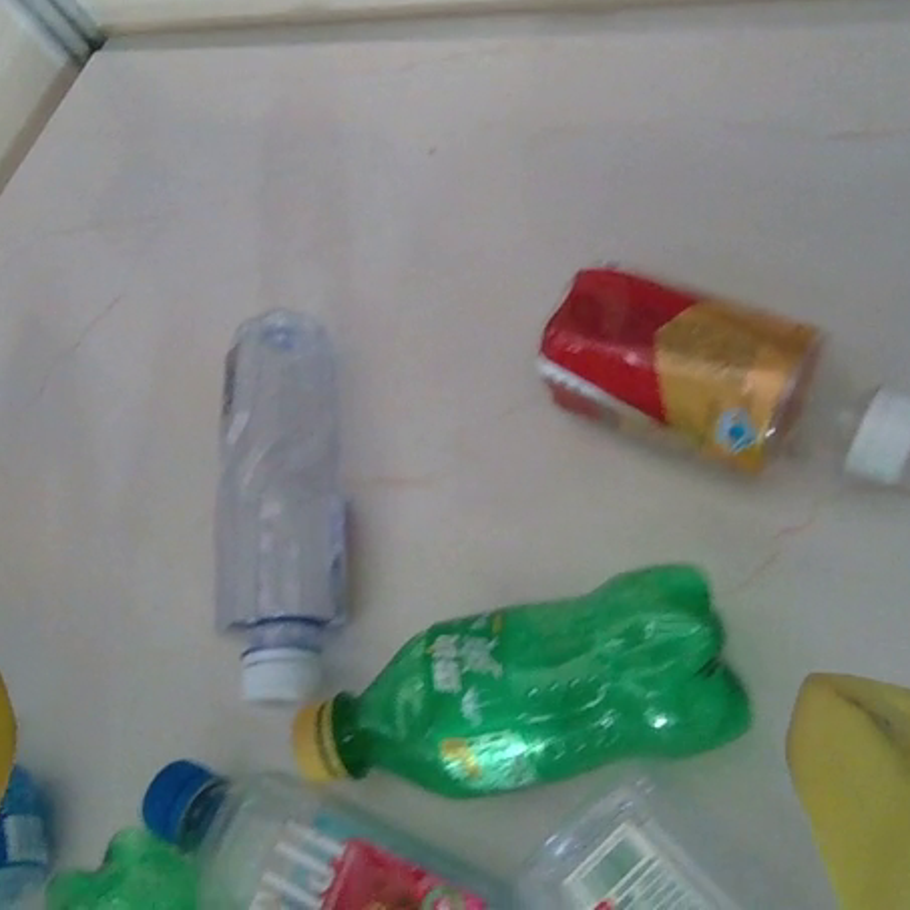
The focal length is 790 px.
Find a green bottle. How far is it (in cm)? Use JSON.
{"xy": [555, 679], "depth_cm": 25.0}
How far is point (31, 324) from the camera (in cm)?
54.7
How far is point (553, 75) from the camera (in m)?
0.444
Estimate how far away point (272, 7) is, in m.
0.592
